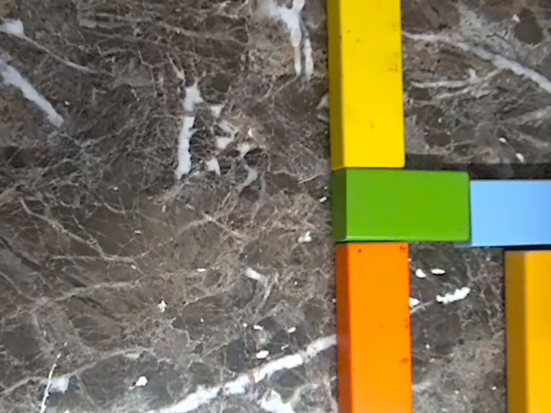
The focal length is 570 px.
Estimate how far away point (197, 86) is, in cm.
25.1
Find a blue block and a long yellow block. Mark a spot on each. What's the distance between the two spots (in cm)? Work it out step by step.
Blue block: pixel (523, 214), depth: about 26.5 cm
Long yellow block: pixel (540, 274), depth: about 26.7 cm
Gap across the image: about 2.8 cm
Depth gap = 26.7 - 26.5 = 0.2 cm
Straight-line distance = sqrt(gap across the image^2 + depth gap^2) = sqrt(2.8^2 + 0.2^2) = 2.8 cm
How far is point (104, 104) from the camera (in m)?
0.243
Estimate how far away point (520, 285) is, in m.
0.268
